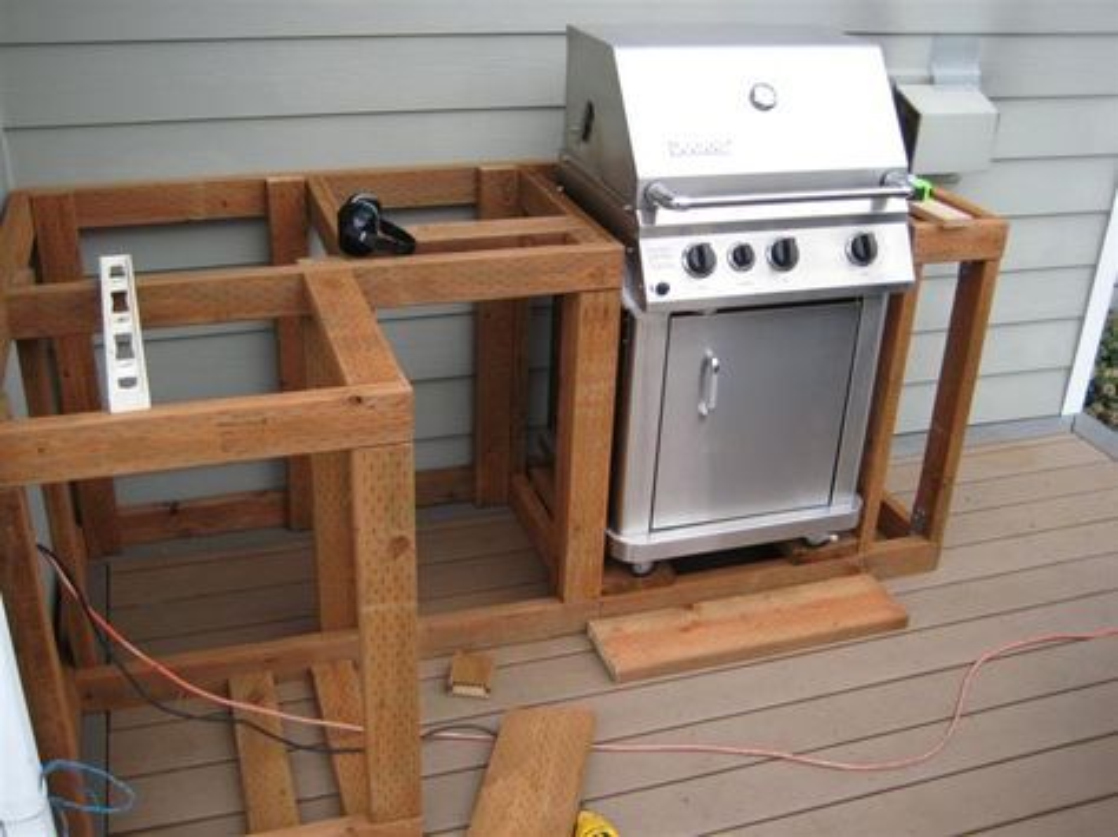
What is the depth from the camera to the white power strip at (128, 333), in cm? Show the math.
Opposite edges: (116, 254), (130, 411)
Real size across the view ≈ 22.1 cm
Size in pixels = √((130 - 116)² + (411 - 254)²) = 158 px
Focal length ≈ 1180 px
Depth = focal length · real size / size in pixels = 1180 · 22.1 / 158 = 165.1 cm
